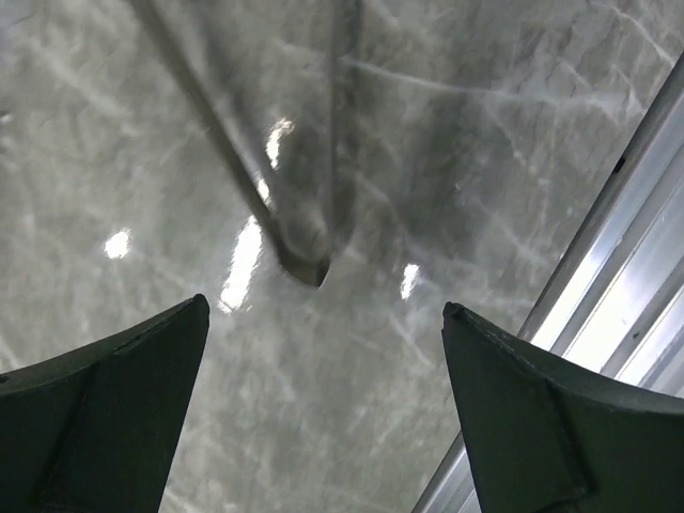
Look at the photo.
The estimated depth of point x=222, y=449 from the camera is 24.3 centimeters.
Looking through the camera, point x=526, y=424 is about 8.2 centimeters away.
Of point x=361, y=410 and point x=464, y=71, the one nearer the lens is point x=464, y=71.
